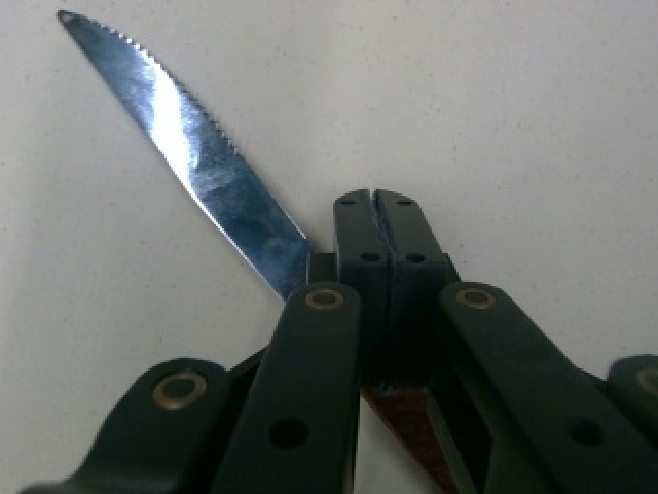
**What's the range from the camera to the point at column 449, row 313? Use inches. A rough figure will do.**
3 inches

**how far away is the point at column 369, row 468 from the camera in this shot
Use inches. A rough figure will do.**
4 inches

**Check whether the camera can see a serrated blade.**
yep

